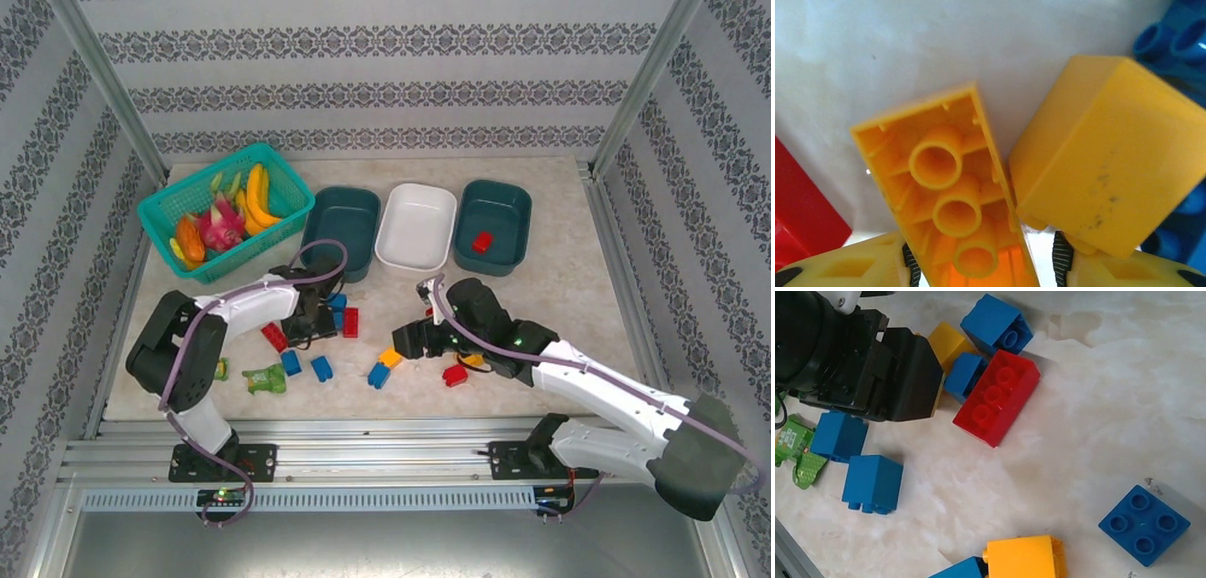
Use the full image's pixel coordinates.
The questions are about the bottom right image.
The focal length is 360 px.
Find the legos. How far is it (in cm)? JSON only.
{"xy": [872, 483], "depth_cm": 27.3}
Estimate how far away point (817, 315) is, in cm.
19.8
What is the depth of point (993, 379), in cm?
25.7
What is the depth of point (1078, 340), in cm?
25.7
